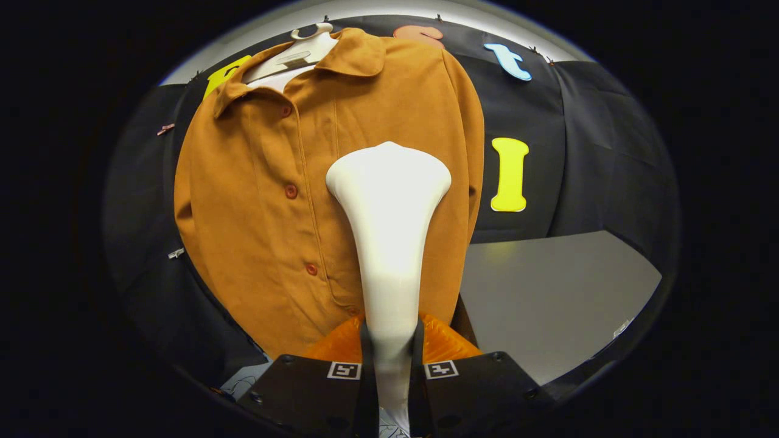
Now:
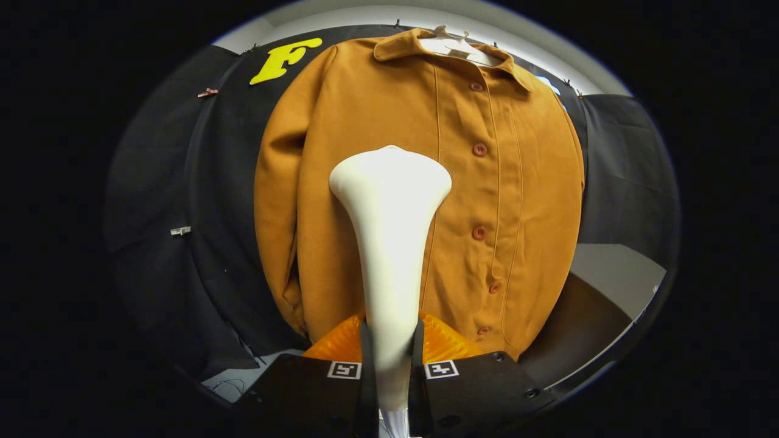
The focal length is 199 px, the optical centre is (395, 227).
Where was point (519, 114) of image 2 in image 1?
[347, 120]
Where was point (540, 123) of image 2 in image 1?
[384, 117]
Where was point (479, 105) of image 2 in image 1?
[287, 134]
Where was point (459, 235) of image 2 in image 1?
[292, 268]
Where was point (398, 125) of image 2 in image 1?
[230, 185]
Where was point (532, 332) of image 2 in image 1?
hidden
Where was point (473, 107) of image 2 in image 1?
[281, 140]
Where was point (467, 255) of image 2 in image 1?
[306, 284]
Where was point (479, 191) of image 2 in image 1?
[296, 230]
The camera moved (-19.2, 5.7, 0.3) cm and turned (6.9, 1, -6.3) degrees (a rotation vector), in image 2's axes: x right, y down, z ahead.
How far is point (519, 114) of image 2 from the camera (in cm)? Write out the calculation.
In image 1: (347, 120)
Lens distortion: too large to triangulate
Depth by eye ≈ 17.1 cm
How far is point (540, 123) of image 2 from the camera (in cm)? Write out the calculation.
In image 1: (384, 117)
Lens distortion: too large to triangulate
Depth by eye ≈ 17.3 cm
